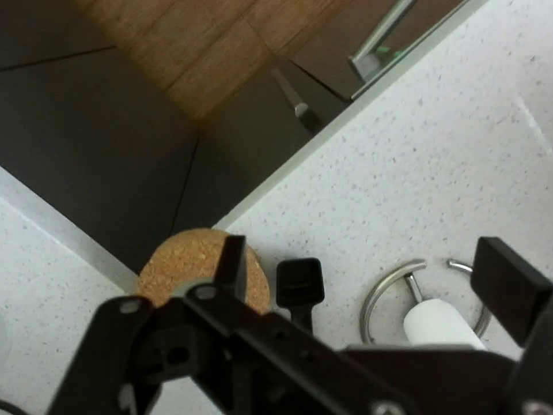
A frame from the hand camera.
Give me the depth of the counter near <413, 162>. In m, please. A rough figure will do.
0.37 m
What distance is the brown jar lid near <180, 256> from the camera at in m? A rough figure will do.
0.35 m
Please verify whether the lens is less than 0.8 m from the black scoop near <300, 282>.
yes
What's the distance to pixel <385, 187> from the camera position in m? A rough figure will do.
0.37 m
